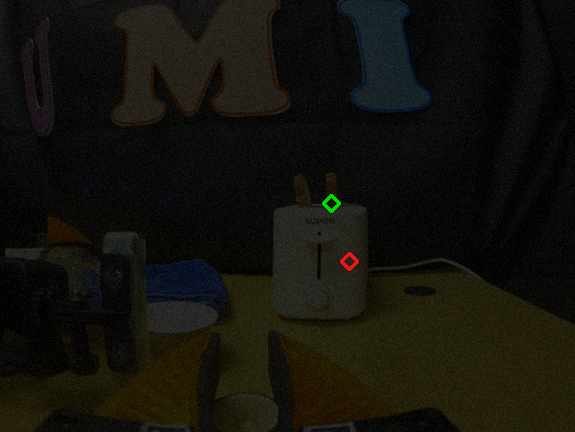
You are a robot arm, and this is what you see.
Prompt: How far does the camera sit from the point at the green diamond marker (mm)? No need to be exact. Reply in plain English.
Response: Somewhere near 497 mm.

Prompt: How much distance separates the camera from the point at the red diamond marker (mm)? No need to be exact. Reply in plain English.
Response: I'd say 413 mm.

